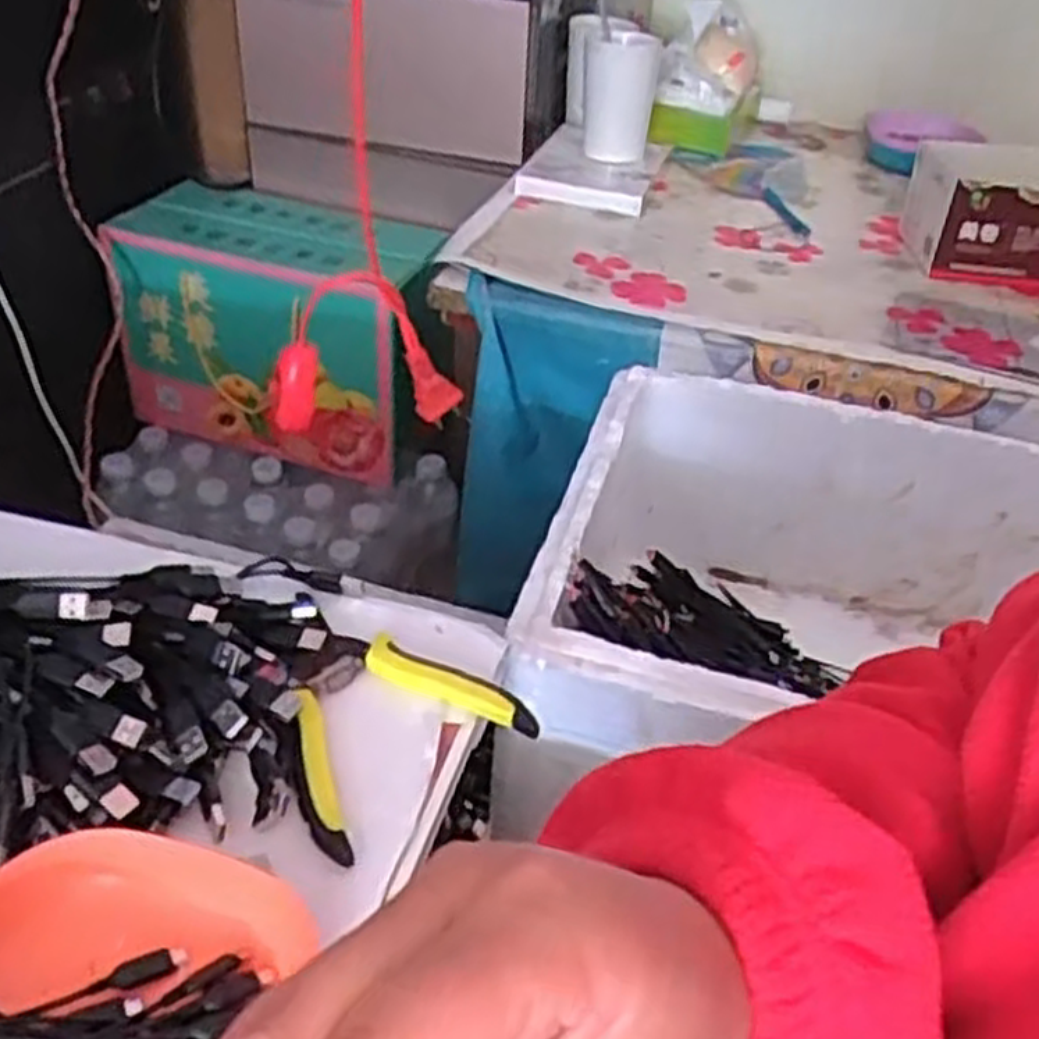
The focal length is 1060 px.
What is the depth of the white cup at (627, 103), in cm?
109.6
